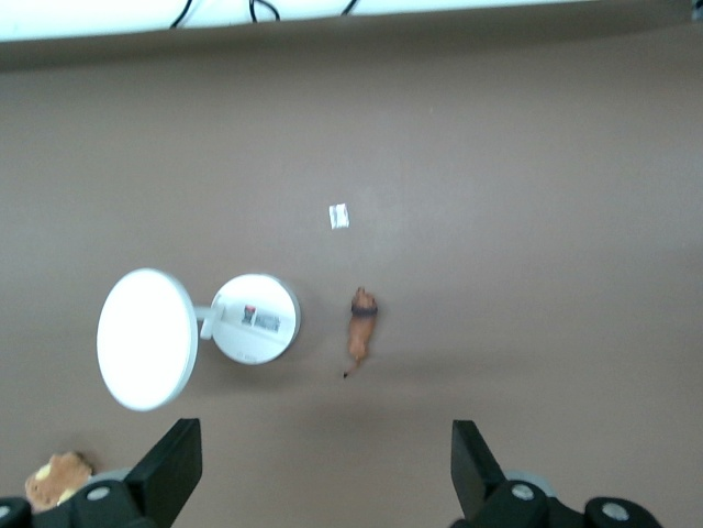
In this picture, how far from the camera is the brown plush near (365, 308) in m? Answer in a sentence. The camera sees the brown plush near (365, 308) at a depth of 0.556 meters.
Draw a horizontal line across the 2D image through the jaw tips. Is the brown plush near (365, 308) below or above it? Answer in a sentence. In the 2D image, the brown plush near (365, 308) is above the jaw tips.
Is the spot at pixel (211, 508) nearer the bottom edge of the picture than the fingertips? Yes.
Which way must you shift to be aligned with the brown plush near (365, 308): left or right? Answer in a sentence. With the gripper as reference, the brown plush near (365, 308) sits to the right.
